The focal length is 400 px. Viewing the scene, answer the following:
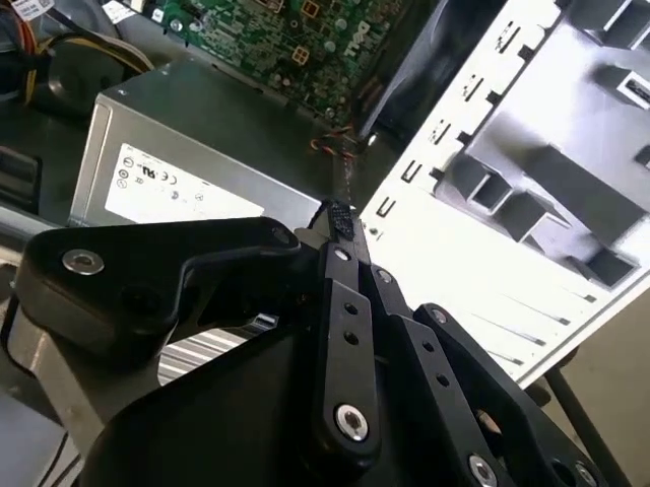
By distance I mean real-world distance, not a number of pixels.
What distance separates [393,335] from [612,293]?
0.475 m

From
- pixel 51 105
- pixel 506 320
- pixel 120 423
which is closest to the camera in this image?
pixel 120 423

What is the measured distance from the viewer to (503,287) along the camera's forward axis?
17.60 inches

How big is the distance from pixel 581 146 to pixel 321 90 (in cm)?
23.6

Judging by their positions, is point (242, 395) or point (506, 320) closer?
point (242, 395)

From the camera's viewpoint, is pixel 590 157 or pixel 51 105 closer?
pixel 51 105

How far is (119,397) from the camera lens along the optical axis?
6.3 centimetres

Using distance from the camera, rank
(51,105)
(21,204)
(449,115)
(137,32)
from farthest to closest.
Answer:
(51,105) > (137,32) > (21,204) > (449,115)

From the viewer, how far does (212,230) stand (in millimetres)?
97

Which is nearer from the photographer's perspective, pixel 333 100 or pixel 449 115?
pixel 449 115

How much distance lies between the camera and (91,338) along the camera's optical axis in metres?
0.065

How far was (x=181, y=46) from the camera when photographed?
12.40 inches

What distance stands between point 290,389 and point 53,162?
0.287 metres

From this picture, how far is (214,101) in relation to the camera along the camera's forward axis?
0.848 feet

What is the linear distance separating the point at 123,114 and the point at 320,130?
0.549 feet

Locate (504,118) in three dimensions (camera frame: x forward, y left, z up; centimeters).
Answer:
(34.3, -15.5, 10.7)

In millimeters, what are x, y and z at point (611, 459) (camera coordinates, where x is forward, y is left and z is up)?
(1340, -969, -729)

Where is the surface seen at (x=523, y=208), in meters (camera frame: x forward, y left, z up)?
(0.373, -0.187, 0.032)

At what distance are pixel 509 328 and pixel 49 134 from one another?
0.506 meters

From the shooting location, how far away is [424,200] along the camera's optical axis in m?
0.389

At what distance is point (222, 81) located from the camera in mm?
302

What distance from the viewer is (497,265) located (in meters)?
0.430
